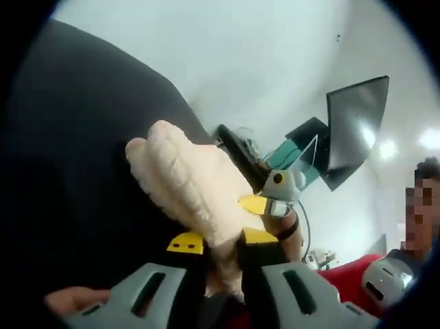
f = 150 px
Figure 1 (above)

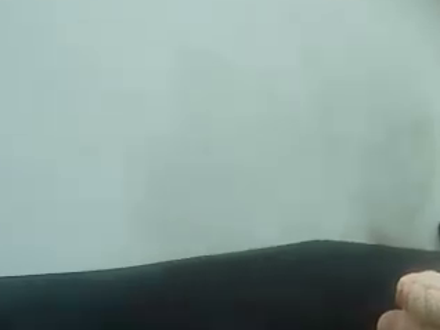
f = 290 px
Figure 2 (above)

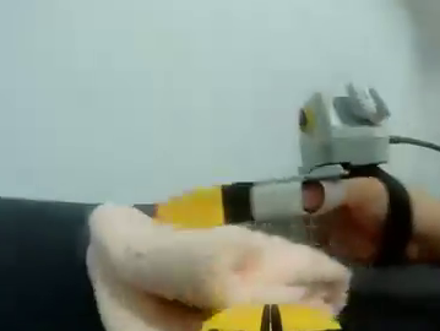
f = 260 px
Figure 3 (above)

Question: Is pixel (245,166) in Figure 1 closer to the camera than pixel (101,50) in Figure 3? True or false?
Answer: false

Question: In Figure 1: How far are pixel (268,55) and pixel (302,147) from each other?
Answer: about 27.1 in

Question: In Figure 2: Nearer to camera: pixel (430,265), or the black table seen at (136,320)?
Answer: the black table seen at (136,320)

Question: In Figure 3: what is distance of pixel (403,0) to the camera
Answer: about 50.5 in

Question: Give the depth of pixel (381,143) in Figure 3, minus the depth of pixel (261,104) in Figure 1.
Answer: -43.5 in

